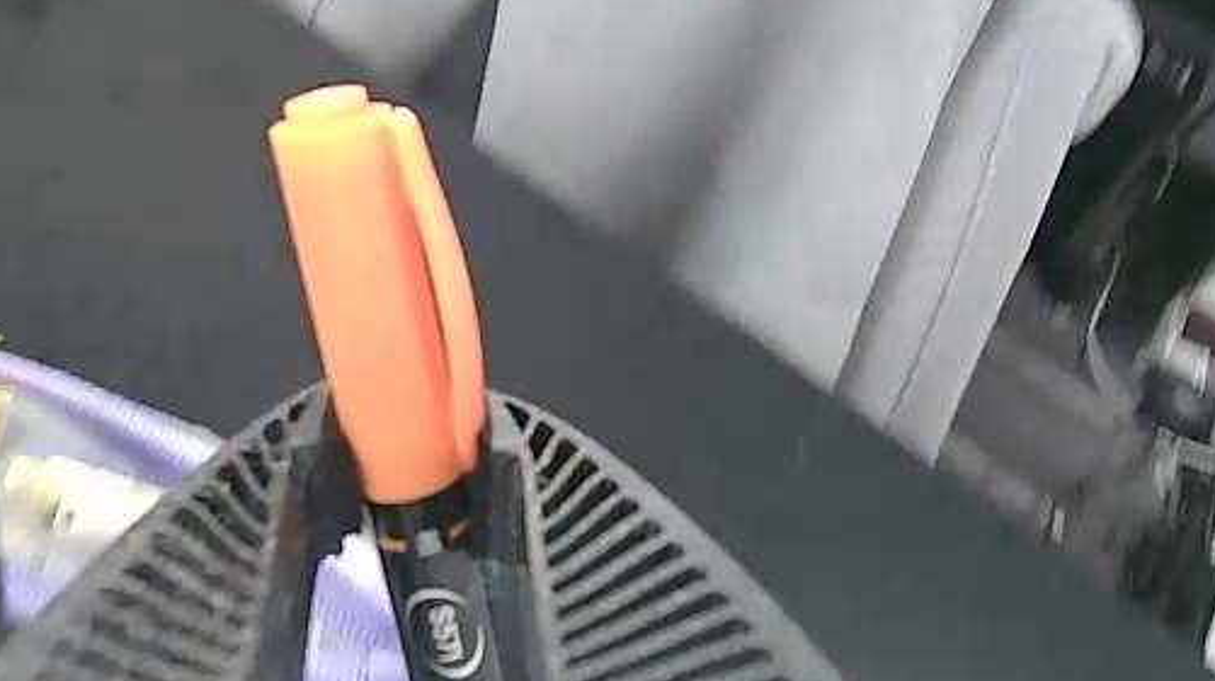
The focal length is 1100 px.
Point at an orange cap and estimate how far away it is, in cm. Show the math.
Pixel: (377, 241)
Endpoints: (334, 87), (441, 488)
Size in pixels = sqrt((441 - 334)**2 + (488 - 87)**2) = 415 px
Real size ~ 4.8 cm
Depth = focal length * real size / size in pixels = 1100 * 4.8 / 415 = 12.7 cm
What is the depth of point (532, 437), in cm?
12.5
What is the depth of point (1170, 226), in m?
1.38
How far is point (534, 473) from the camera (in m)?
0.12
